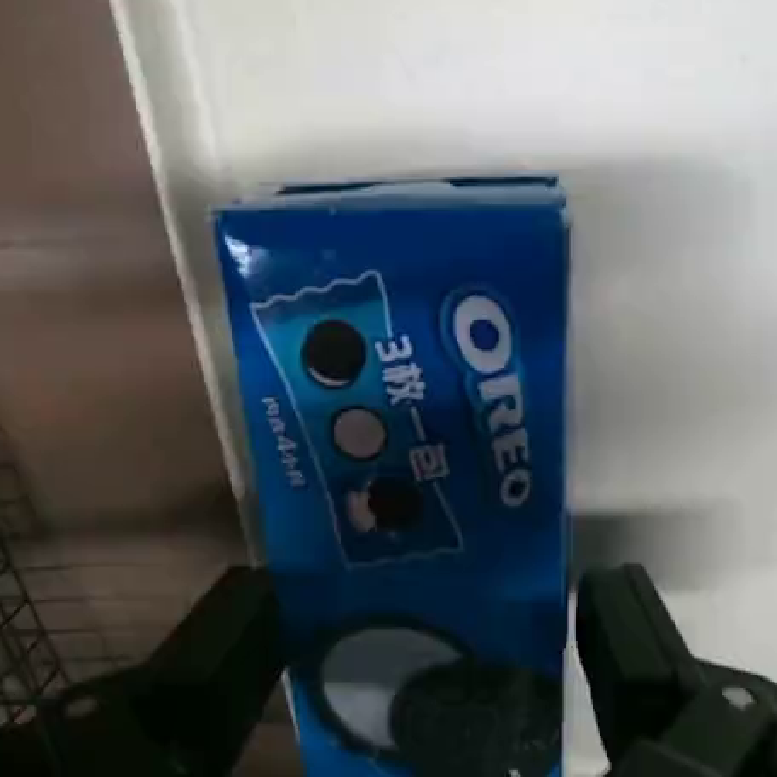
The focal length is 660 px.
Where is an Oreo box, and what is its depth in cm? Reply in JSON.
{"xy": [399, 309], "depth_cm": 11.1}
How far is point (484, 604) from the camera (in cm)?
12.8
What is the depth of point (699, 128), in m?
0.15
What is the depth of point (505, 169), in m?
0.16
